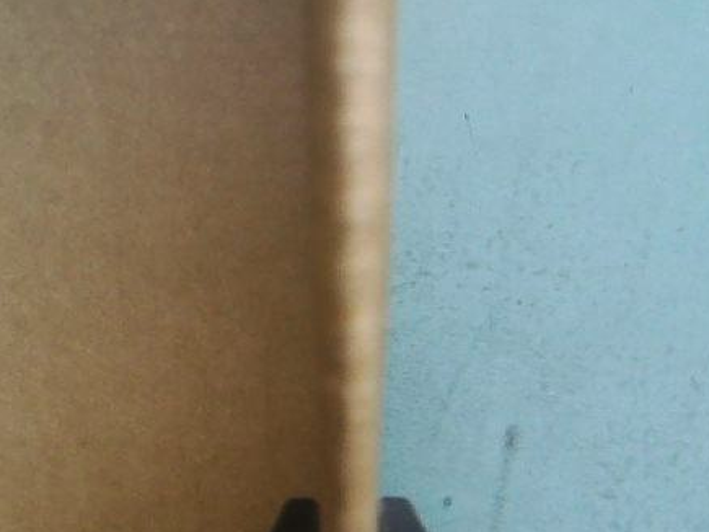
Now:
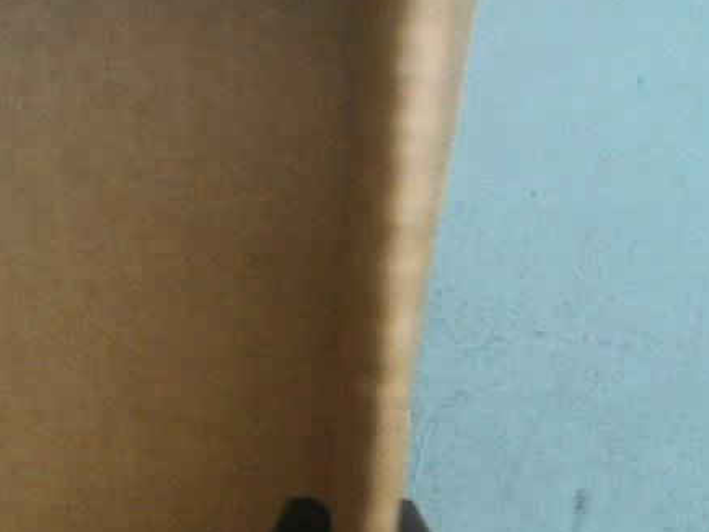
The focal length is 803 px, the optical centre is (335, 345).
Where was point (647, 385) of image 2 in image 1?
[587, 315]
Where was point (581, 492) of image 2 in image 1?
[512, 428]
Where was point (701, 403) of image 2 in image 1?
[646, 331]
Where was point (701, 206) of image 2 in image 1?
[653, 117]
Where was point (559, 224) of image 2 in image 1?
[494, 147]
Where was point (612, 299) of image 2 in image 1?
[550, 225]
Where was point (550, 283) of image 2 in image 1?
[482, 211]
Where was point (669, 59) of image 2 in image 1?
out of view
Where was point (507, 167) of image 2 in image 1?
[438, 88]
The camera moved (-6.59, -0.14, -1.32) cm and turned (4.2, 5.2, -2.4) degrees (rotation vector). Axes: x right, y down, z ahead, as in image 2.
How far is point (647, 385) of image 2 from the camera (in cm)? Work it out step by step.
Same point in image 1: (587, 315)
Lens distortion: small
With the camera's turn undone = (587, 315) rotated by (-4.2, -5.2, 2.4) degrees = (509, 383)
Parallax in x = 509 - 647 = -138 px
Pixels from centre = 509 - 335 = 174 px
Depth = (focal length * move right - pixels from centre * move ahead) / parallax = (803 * (-6.59) - 174 * (-1.32)) / (-138) = (-5291.77 - (-229.68)) / (-138) = -5062.09 / (-138) = 36.7 cm
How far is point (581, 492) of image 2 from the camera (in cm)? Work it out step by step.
Same point in image 1: (512, 428)
Lens distortion: small
With the camera's turn undone = (512, 428) rotated by (-4.2, -5.2, 2.4) degrees = (434, 492)
Parallax in x = 434 - 581 = -147 px
Pixels from centre = 434 - 335 = 99 px
Depth = (focal length * move right - pixels from centre * move ahead) / parallax = (803 * (-6.59) - 99 * (-1.32)) / (-147) = (-5291.77 - (-130.68)) / (-147) = -5161.09 / (-147) = 35.1 cm
